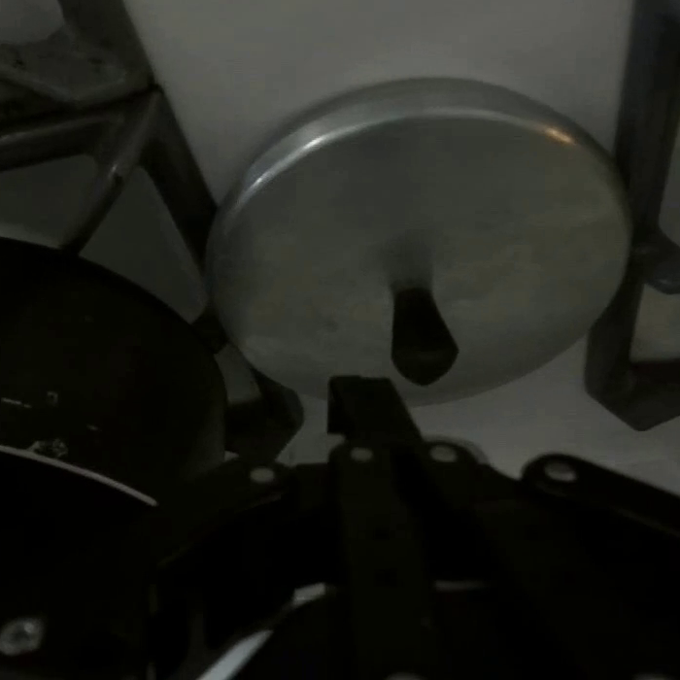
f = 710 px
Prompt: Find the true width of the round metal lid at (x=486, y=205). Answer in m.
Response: 0.147

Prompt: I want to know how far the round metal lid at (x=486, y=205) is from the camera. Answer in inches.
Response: 9.4

